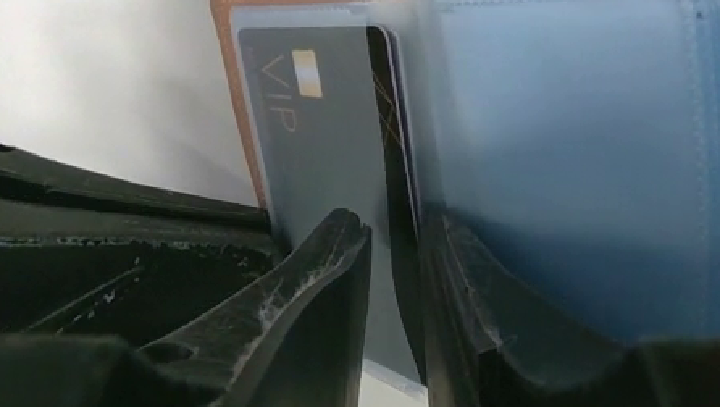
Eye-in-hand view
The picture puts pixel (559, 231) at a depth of 123 mm.
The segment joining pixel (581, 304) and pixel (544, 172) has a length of 25 mm.
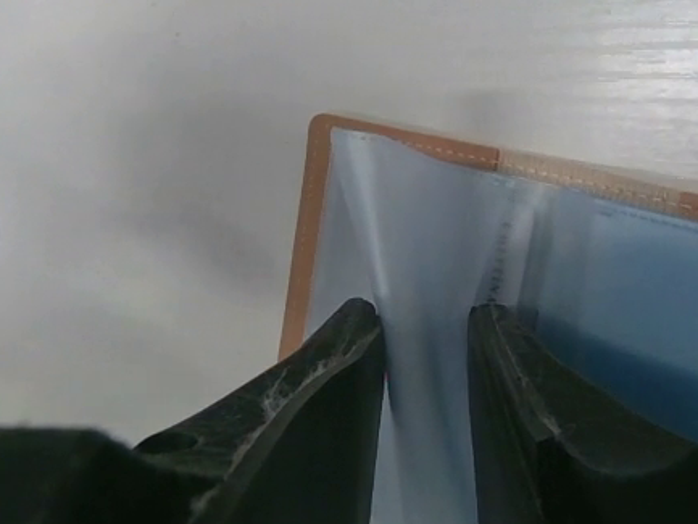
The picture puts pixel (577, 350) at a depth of 137 mm.
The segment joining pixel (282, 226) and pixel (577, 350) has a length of 99 mm.
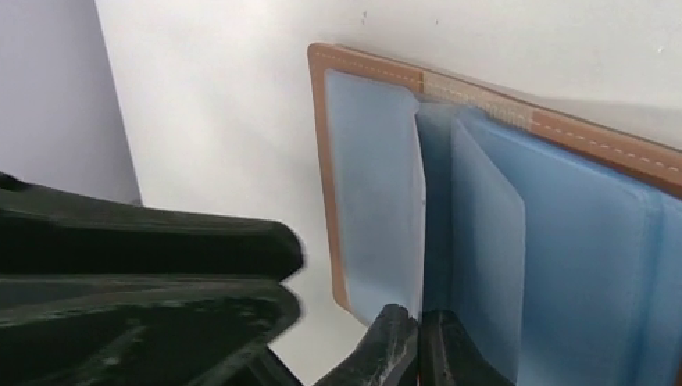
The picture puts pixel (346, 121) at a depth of 209 mm.
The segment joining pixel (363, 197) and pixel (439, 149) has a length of 63 mm.
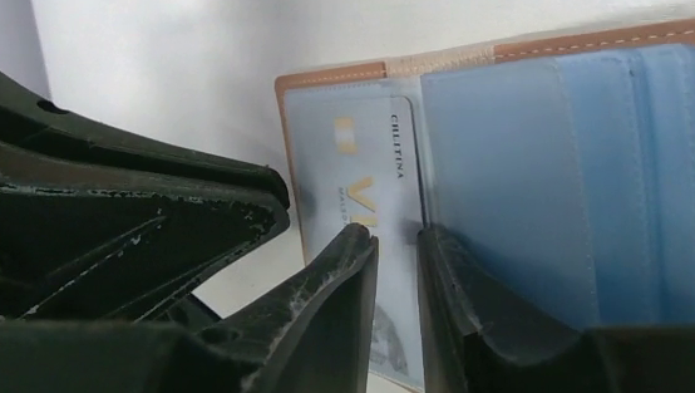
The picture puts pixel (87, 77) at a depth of 466 mm.
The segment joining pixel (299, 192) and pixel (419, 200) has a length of 66 mm.
